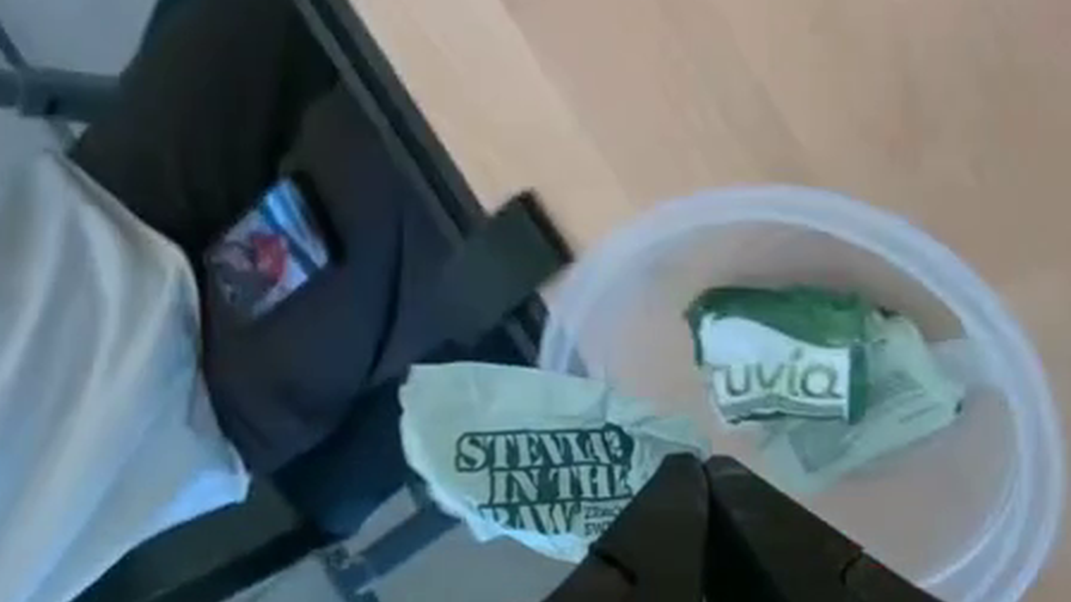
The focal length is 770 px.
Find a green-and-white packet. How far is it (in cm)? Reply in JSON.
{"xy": [534, 447], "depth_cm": 11.1}
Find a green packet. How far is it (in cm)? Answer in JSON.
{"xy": [778, 338], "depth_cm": 18.9}
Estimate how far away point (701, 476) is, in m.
0.097
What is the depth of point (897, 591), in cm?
6.7
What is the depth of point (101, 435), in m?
0.521
